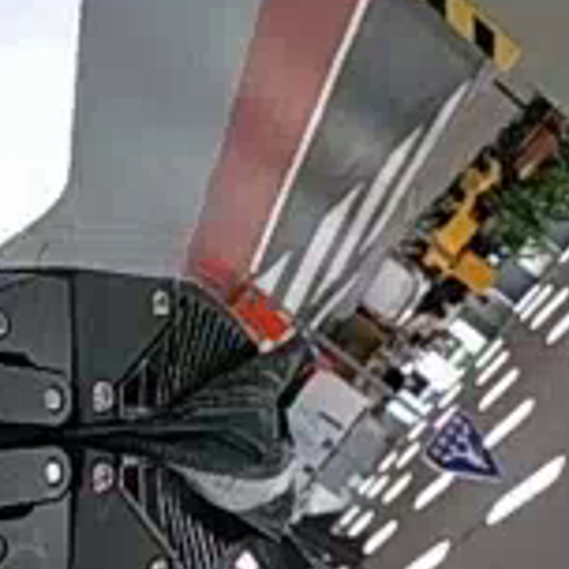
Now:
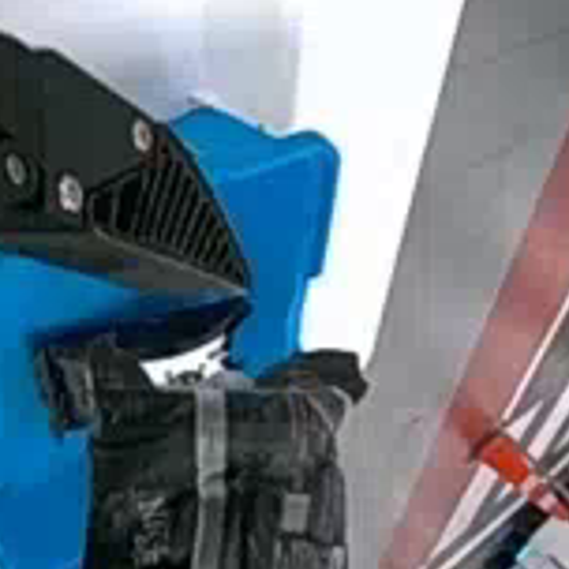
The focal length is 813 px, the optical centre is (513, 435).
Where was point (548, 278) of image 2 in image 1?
[280, 114]
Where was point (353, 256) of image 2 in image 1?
[20, 38]
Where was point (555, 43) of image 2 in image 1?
out of view
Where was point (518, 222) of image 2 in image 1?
[238, 42]
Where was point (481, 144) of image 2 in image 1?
out of view
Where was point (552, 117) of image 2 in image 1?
out of view
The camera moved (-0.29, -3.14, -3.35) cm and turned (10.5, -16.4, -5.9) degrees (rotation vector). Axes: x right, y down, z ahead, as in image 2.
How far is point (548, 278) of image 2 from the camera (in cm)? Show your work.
In image 1: (280, 114)
Lens distortion: small
Without the rotation = (280, 114) rotated by (-10.5, 16.4, 5.9) degrees = (548, 276)
Parallax in y = 276 - 278 = -2 px, too small to triangulate
Depth by eye ≈ 391.5 cm
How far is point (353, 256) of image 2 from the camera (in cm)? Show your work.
In image 1: (20, 38)
Lens distortion: too large to triangulate
Depth by eye ≈ 70.1 cm
